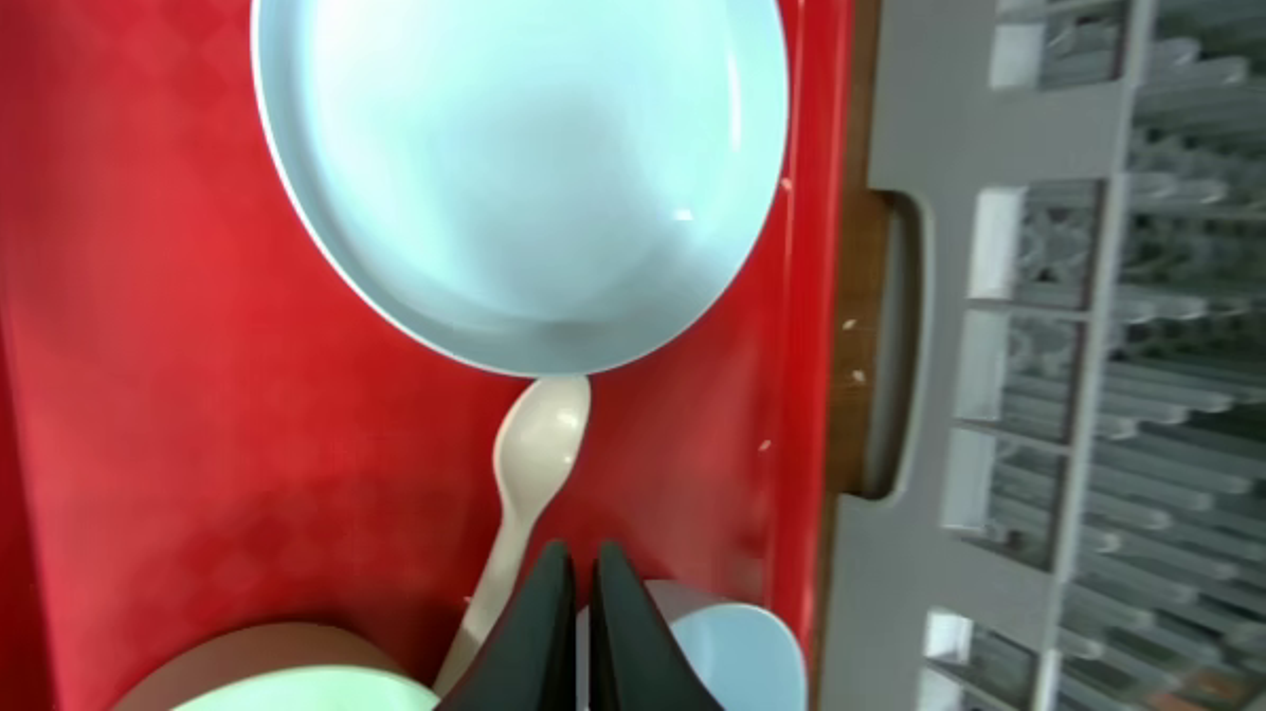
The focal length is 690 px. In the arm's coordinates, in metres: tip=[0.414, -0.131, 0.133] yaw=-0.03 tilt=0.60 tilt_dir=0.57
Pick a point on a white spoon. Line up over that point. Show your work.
White spoon: at (538, 436)
Going straight down, the gripper lands at: (367, 384)
Offset right in the image ≈ 0.056 m
Offset up in the image ≈ -0.022 m
Image right, in the arm's axes = (cos(yaw), sin(yaw)) = (cos(-0.03), sin(-0.03)) = (1.000, -0.030)
Image up, in the arm's axes = (-sin(yaw), cos(yaw)) = (0.030, 1.000)
Move = offset right × image right + offset up × image up = 0.056 × (1.000, -0.030) + (-0.022) × (0.030, 1.000) = (0.055, -0.024) m
New position = tip + move = (0.414, -0.131) + (0.055, -0.024) = (0.469, -0.155) m
Distance to move = √(0.055² + (-0.024)²) = 0.060 m
Already lined up (within 0.02 m)? 0.060 ≥ 0.02, so no
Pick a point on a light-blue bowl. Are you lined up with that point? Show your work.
Light-blue bowl: at (526, 111)
Going straight down, the gripper lands at: (367, 384)
Offset right in the image ≈ 0.053 m
Offset up in the image ≈ 0.089 m
Image right, in the arm's axes = (cos(yaw), sin(yaw)) = (cos(-0.03), sin(-0.03)) = (1.000, -0.030)
Image up, in the arm's axes = (-sin(yaw), cos(yaw)) = (0.030, 1.000)
Move = offset right × image right + offset up × image up = 0.053 × (1.000, -0.030) + 0.089 × (0.030, 1.000) = (0.056, 0.087) m
New position = tip + move = (0.414, -0.131) + (0.056, 0.087) = (0.470, -0.044) m
Distance to move = √(0.056² + 0.087²) = 0.103 m
Lined up (within 0.02 m)? 0.103 ≥ 0.02, so no
